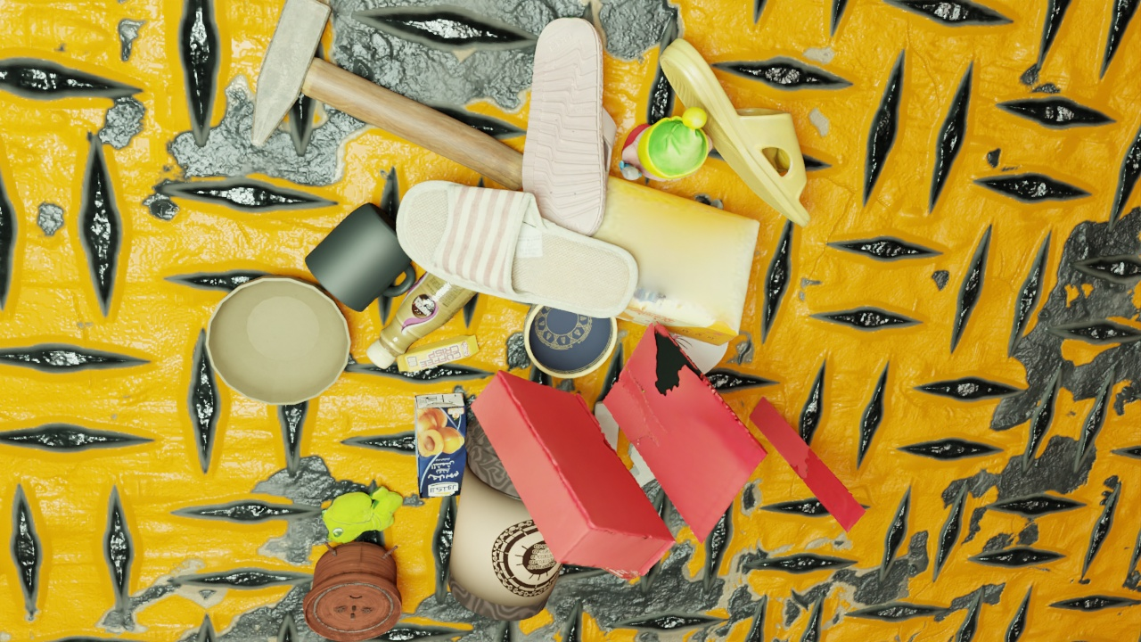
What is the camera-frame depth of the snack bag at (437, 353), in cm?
99.4
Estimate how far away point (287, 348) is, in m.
0.903
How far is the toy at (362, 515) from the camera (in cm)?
104.0
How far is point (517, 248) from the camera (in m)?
0.825
